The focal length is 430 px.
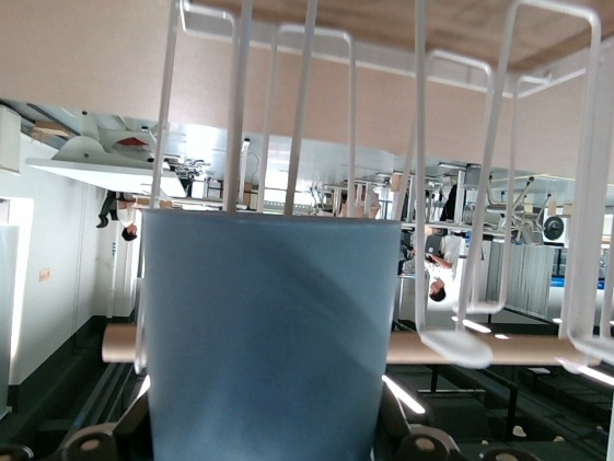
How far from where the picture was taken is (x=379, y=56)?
0.261m

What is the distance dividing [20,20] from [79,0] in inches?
2.47

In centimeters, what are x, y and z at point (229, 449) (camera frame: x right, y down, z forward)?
(-2.2, 6.2, 11.9)

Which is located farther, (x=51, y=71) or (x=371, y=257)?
(x=51, y=71)

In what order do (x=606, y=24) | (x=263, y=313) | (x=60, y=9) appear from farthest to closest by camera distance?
(x=60, y=9) → (x=606, y=24) → (x=263, y=313)

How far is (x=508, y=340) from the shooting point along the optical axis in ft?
0.712

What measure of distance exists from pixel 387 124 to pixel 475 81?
0.572 ft

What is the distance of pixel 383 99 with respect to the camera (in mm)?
368

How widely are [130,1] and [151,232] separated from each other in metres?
0.173

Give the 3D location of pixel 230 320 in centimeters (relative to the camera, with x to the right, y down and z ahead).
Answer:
(-2.1, 2.4, 11.3)

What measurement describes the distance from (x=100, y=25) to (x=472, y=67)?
0.773 feet

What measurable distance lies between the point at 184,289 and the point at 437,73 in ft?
0.748

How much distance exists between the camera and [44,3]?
0.777 ft

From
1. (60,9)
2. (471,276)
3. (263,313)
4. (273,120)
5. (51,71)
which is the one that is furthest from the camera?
(273,120)

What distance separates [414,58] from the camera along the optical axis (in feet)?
0.869

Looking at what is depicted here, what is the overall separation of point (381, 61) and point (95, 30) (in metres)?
0.183

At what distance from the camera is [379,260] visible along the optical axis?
0.122 m

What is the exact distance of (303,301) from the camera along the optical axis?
11.3cm

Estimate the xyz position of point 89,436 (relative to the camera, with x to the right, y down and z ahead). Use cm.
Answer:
(-5.7, 5.4, 10.9)

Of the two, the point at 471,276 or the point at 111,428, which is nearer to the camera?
the point at 111,428

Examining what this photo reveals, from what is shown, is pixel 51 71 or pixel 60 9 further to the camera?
pixel 51 71

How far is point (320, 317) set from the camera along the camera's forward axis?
0.379 ft

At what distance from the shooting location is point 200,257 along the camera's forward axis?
0.112 meters
